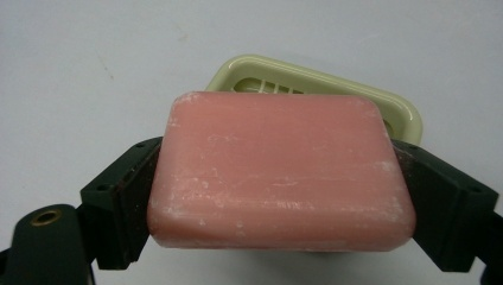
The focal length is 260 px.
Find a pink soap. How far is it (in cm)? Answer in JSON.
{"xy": [278, 173], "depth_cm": 7.4}
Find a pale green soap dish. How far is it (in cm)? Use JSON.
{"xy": [250, 74], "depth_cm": 17.3}
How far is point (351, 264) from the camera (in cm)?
13.6
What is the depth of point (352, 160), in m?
0.077
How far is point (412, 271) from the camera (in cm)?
13.1
